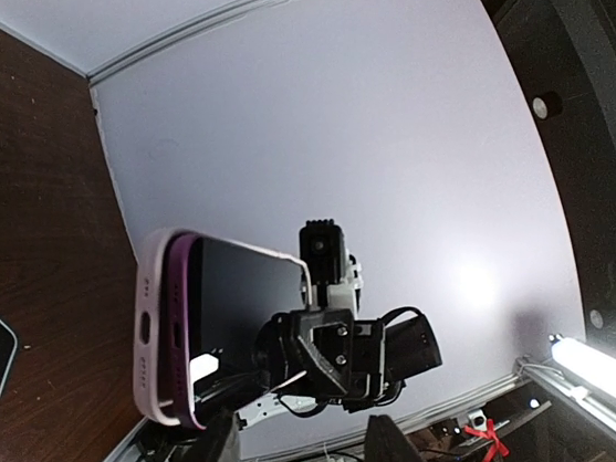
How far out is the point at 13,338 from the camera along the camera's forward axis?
324 mm

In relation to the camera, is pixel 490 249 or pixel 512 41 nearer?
pixel 490 249

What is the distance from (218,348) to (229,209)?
655 mm

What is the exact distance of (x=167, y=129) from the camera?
774mm

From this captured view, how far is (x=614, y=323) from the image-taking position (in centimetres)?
198.0

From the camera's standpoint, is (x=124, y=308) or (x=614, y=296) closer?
(x=124, y=308)

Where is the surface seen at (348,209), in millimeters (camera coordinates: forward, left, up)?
(763, -84, 44)

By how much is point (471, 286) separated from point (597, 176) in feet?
6.976

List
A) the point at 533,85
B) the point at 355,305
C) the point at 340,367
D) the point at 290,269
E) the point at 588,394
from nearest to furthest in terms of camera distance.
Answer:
the point at 290,269, the point at 340,367, the point at 355,305, the point at 588,394, the point at 533,85

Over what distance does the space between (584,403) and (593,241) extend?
93.46 inches

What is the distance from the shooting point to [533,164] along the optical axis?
74.5 cm

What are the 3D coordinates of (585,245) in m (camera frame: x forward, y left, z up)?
(2.290, -2.102, -0.100)

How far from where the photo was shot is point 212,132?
2.529ft

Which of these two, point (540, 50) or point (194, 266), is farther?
point (540, 50)

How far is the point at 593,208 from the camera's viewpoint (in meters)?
2.139

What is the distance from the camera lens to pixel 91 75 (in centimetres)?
74.7

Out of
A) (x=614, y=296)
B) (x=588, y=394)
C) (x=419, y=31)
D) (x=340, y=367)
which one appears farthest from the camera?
(x=614, y=296)

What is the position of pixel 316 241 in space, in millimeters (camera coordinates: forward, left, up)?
(304, -7, -9)

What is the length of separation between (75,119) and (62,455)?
609mm

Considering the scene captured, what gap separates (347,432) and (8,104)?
93.2cm

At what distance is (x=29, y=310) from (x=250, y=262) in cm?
39.7

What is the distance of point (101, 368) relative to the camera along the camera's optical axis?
47.6 centimetres

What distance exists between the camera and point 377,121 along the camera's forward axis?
0.757 m
